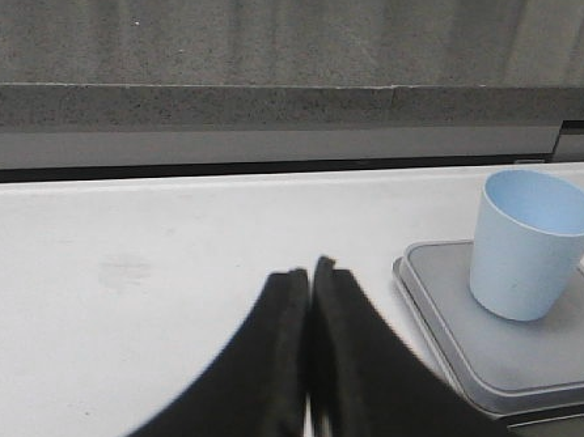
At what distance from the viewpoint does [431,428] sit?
7.0 cm

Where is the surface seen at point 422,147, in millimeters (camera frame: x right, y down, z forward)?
(138, -76, 674)

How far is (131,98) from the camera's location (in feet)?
1.80

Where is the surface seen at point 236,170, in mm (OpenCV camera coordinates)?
(-55, -47, 635)

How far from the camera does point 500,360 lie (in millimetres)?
412

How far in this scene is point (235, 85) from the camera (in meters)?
0.57

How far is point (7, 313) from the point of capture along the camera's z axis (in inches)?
17.76

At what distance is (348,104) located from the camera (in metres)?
0.60

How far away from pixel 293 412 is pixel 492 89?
607 mm

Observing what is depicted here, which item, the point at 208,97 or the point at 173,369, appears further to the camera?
the point at 208,97

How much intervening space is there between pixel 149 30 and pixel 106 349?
14.17 inches

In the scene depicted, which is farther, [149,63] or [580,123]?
[580,123]

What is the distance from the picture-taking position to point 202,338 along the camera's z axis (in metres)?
0.45

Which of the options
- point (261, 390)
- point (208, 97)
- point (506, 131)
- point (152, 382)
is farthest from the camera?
point (506, 131)

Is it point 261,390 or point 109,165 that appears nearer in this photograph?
point 261,390

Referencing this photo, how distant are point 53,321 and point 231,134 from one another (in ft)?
0.79

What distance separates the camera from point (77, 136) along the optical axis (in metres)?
0.57

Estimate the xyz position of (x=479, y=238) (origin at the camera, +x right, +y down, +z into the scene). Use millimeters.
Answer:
(126, 14, 432)

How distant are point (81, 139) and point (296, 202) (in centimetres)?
20.1

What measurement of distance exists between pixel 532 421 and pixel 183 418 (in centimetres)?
37.2

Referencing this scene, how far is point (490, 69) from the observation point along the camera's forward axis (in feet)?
2.20

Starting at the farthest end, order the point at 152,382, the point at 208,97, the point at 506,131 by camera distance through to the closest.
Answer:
the point at 506,131 > the point at 208,97 > the point at 152,382

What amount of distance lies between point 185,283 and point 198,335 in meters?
0.06
